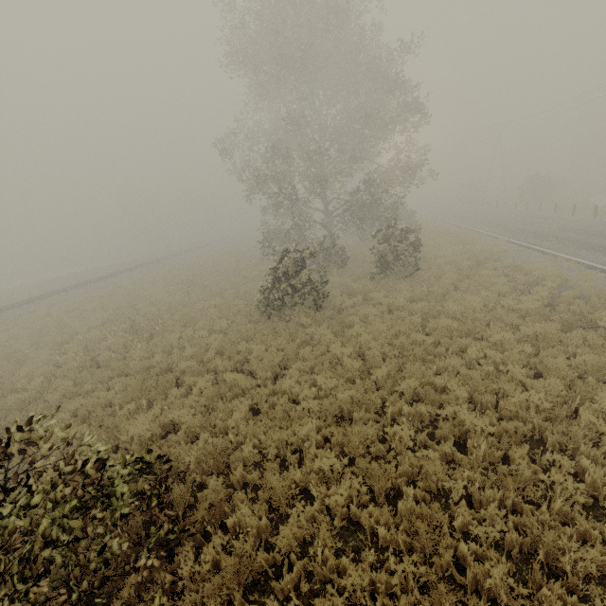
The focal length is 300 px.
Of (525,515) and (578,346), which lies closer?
(525,515)

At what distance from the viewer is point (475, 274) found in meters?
14.5

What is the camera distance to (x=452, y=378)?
733 cm

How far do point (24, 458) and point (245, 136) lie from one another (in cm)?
2671

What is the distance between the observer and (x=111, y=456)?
6941 mm

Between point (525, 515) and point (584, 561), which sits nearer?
point (584, 561)

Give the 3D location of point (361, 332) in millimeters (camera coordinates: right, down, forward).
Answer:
(2004, 1027, 10430)

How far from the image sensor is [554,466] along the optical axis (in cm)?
529

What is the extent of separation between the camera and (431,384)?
773 centimetres

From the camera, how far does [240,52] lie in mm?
18297

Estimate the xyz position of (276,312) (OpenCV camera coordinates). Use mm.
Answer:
(-1273, 469, 14289)

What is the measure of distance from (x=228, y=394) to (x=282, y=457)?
9.57ft

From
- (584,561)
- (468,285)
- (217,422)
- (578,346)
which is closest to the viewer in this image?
(584,561)

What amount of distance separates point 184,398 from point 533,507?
7648 mm

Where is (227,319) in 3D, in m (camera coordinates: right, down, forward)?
(-3.68, 0.81, 14.82)

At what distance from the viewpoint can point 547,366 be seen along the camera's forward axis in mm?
7219

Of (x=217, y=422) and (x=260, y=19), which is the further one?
(x=260, y=19)

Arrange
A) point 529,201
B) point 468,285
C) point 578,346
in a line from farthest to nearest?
point 529,201 > point 468,285 > point 578,346

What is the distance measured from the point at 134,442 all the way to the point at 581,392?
9812 mm

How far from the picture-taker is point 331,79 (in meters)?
20.9
